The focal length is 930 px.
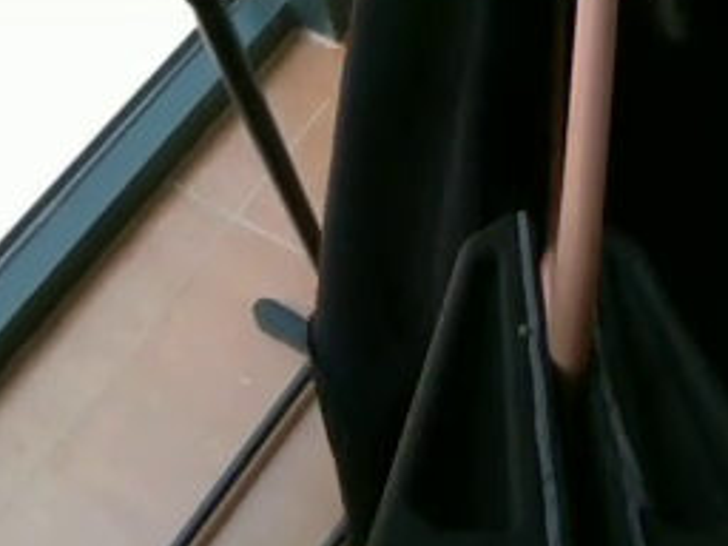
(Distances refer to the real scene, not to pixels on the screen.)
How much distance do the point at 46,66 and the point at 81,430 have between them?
55.0 centimetres

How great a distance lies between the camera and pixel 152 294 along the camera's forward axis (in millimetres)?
1424

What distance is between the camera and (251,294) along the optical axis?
1392 mm

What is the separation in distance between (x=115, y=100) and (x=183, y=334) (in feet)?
1.463

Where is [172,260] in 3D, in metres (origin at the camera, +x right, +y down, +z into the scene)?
(-0.284, -0.020, 1.447)

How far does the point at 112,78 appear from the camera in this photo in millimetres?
1572

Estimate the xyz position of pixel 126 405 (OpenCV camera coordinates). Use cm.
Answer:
(-32.7, 18.5, 134.8)

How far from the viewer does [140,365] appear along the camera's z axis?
1373 mm

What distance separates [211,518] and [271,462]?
10.5 centimetres

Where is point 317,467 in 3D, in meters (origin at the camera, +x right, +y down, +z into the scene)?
(-0.059, 0.259, 1.249)

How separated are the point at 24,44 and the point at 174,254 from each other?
36.7cm

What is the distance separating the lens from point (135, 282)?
144.0 cm

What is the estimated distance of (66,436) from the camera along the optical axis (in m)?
1.342

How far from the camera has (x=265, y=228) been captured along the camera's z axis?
1.440 m

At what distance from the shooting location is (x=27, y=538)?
1.284 m

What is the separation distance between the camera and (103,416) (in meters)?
1.345
